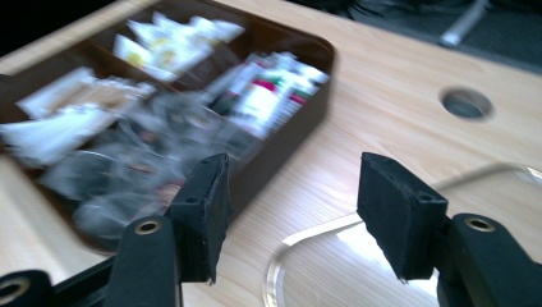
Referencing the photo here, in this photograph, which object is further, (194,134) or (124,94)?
(124,94)

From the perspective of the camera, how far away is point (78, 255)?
0.219 m

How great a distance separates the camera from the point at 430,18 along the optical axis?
5.135 ft

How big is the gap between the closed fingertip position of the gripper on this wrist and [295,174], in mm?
141

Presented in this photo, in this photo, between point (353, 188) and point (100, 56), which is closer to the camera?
point (353, 188)

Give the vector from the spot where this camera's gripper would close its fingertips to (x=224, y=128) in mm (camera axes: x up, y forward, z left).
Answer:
(25, 101, 44)

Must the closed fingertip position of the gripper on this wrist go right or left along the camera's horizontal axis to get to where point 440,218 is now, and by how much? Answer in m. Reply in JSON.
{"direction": "right", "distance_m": 0.034}

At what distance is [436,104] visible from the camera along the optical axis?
0.958ft

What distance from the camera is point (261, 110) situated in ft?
0.788

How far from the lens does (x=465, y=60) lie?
0.330m

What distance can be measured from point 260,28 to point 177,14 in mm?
126

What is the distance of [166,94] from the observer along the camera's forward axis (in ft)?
0.826

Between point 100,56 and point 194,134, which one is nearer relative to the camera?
point 194,134

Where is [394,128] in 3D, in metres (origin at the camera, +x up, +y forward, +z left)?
(0.025, 0.276, -0.123)

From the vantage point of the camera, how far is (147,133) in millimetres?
225

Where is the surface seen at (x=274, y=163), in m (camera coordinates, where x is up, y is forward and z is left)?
(-0.008, 0.231, -0.003)

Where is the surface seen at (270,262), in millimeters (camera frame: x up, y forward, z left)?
(-82, 208, 0)

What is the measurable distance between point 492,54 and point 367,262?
1584 millimetres

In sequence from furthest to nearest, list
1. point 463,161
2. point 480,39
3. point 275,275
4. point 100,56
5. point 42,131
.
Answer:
point 480,39, point 100,56, point 463,161, point 42,131, point 275,275

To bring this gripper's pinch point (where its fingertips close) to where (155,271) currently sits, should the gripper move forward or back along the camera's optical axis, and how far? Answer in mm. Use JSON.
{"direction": "back", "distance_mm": 60}

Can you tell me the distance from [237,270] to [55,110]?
236 millimetres

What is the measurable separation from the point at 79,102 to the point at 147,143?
115 millimetres

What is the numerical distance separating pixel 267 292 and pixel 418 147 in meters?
0.187

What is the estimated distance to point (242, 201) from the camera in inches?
8.46

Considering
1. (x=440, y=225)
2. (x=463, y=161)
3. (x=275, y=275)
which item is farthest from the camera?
(x=463, y=161)

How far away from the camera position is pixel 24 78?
0.877ft

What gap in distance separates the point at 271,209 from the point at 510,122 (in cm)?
25.1
